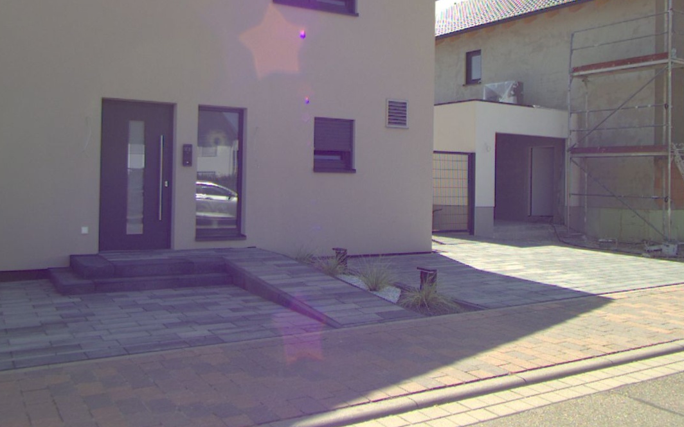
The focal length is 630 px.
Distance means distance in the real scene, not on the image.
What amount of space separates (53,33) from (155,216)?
2.83 meters

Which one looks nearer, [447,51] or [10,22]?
[10,22]

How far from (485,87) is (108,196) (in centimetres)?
1279

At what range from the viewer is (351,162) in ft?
35.7

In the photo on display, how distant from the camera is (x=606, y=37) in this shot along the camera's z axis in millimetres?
16531

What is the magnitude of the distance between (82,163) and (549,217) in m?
13.3

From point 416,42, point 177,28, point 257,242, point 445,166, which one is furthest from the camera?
point 445,166

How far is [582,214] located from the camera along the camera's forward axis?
17238mm

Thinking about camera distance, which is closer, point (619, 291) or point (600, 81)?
point (619, 291)

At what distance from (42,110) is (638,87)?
45.2 ft

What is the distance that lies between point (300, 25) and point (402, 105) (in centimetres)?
238

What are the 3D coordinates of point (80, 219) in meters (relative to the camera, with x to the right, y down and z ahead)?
(-3.60, 0.08, 8.57)

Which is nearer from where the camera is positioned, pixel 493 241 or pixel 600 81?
pixel 493 241

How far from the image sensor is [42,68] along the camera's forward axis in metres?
8.17

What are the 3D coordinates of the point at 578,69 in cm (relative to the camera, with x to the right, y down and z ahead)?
(599, -355, 1621)

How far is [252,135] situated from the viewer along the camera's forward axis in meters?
9.81

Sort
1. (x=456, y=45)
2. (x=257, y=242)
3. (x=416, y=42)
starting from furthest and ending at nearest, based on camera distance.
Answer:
(x=456, y=45) → (x=416, y=42) → (x=257, y=242)

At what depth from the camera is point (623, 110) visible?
16.2 meters

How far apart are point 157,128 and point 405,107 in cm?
451

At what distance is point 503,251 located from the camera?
11117 mm

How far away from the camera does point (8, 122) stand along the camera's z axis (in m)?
8.01

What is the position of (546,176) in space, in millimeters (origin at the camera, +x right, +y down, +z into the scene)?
(6015, -1077, 19038)

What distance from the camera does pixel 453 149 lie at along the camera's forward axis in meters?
15.5
